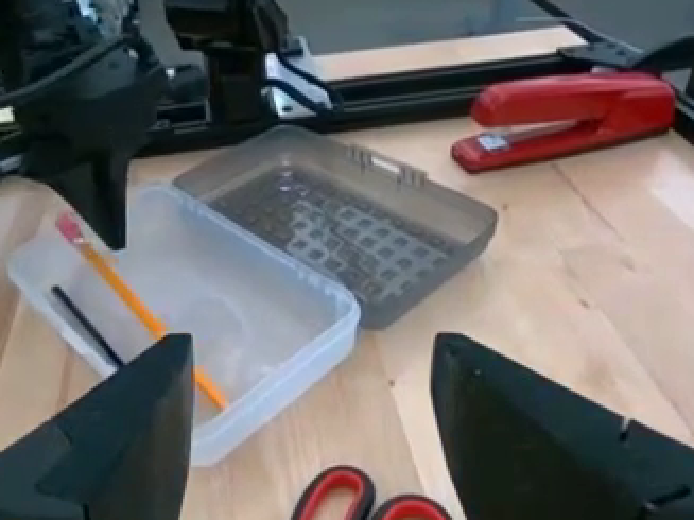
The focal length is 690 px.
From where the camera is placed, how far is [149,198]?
1.644ft

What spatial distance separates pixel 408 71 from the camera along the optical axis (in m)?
0.686

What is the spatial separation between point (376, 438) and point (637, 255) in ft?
0.766

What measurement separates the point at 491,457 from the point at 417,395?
1.004 feet

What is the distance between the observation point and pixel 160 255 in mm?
485

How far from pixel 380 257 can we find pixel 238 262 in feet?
0.320

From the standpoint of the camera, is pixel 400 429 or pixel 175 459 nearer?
pixel 175 459

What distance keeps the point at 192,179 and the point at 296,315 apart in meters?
0.177

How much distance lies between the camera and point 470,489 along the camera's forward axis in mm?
96

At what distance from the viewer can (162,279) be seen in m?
0.464

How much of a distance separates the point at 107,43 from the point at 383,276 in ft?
0.747

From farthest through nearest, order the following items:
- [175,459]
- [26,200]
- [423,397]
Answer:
[26,200], [423,397], [175,459]

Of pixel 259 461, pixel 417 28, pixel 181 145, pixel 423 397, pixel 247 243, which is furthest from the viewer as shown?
pixel 417 28

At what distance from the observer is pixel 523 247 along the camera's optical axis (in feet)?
1.624

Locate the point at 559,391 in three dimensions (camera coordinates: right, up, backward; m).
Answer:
(0.025, -0.016, -0.088)

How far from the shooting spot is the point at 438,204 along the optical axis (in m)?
0.498

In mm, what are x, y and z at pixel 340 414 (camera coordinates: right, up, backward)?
(-5, -84, -380)

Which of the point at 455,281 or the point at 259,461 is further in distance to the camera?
the point at 455,281

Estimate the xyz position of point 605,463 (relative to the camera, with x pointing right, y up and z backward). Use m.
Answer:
(0.024, -0.019, -0.069)

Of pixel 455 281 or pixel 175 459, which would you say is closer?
pixel 175 459

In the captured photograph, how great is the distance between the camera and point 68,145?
0.372 meters

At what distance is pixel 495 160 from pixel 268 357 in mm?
269

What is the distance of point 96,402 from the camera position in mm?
76
